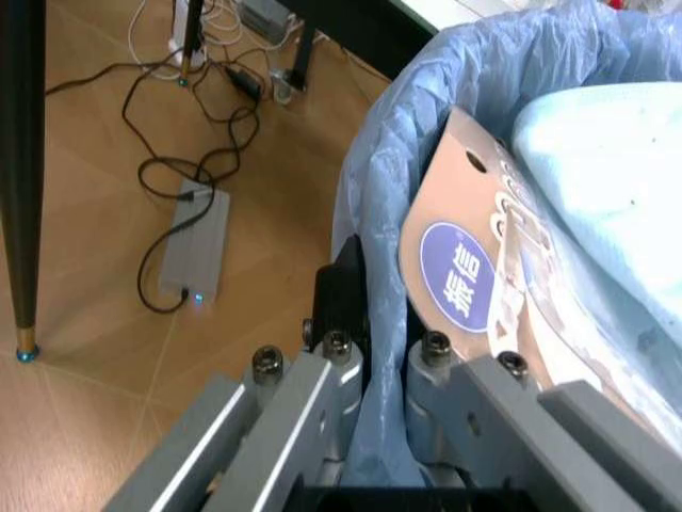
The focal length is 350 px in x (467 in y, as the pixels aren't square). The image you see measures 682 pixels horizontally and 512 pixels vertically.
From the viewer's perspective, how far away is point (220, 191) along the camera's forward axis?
0.988m

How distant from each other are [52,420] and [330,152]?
1.028 metres

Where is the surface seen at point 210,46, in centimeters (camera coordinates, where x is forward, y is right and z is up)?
(127.7, -47.7, 59.4)

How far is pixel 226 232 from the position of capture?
3.255ft

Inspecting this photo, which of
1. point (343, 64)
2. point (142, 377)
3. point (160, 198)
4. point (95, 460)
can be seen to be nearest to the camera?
point (95, 460)

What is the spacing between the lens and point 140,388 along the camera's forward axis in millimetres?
735

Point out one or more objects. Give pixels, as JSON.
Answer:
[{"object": "brown carton", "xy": [469, 277]}]

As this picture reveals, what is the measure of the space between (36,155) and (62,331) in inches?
16.26

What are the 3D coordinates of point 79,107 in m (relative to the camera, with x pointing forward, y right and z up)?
(0.937, -0.711, 0.312)

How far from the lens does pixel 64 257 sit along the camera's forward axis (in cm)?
77.1

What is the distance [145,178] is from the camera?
94.2 cm

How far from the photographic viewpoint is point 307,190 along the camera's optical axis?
121.1 centimetres

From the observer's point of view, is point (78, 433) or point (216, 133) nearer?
point (78, 433)

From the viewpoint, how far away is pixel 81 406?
0.678m

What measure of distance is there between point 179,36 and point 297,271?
0.735 metres

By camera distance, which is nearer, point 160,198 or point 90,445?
point 90,445

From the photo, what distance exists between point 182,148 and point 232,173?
15.4 cm

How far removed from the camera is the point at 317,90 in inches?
58.20
